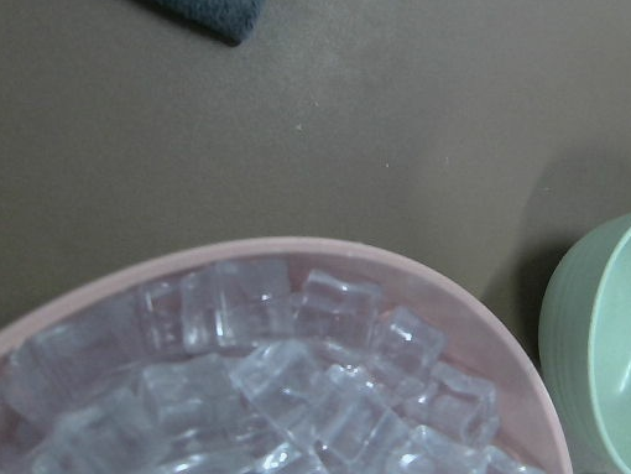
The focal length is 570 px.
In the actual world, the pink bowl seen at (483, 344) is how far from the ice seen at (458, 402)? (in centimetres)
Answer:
2.1 cm
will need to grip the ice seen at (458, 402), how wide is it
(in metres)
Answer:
0.027 m
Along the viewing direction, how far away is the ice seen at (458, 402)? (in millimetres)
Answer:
182 mm
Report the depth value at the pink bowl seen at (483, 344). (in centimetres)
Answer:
17.9 cm
